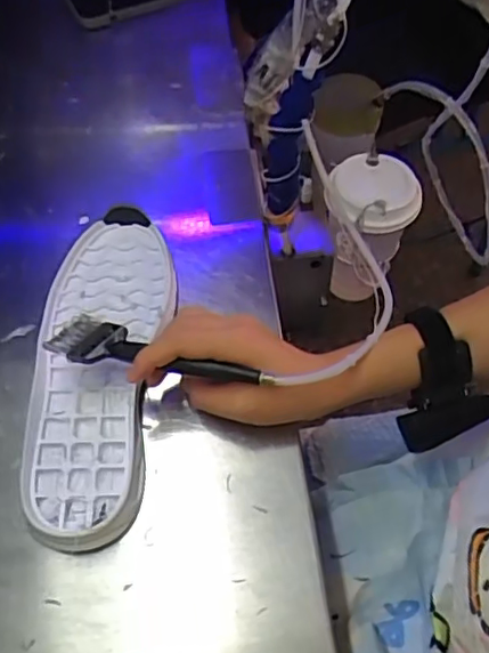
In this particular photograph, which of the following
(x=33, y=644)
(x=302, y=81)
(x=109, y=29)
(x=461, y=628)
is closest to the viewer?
(x=461, y=628)

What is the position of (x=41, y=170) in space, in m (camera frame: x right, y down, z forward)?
(-0.189, -0.144, 0.647)

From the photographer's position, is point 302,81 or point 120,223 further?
point 120,223

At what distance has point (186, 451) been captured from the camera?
0.487 metres

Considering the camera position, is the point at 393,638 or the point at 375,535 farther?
the point at 375,535

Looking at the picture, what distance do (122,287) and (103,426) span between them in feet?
0.401

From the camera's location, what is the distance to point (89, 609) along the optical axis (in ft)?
1.406

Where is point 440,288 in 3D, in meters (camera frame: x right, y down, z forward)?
(0.434, -0.084, 1.460)

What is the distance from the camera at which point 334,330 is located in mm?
765

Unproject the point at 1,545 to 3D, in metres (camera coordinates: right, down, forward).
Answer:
(-0.165, 0.149, 0.452)

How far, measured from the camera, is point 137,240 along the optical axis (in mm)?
566

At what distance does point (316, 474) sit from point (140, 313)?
219 millimetres

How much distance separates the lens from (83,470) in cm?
47.0

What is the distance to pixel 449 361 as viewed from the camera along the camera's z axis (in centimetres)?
46.2

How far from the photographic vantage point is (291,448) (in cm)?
48.6

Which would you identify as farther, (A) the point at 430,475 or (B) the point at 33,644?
(A) the point at 430,475

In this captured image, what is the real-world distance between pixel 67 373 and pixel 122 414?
0.180 ft

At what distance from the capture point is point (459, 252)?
1.425 metres

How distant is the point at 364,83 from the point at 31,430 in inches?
18.43

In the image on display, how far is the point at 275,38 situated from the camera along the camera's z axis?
1.944ft

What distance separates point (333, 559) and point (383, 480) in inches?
3.32

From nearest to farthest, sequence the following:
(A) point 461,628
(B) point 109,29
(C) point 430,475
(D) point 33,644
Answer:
(A) point 461,628 → (D) point 33,644 → (C) point 430,475 → (B) point 109,29

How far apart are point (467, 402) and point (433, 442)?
3.9cm
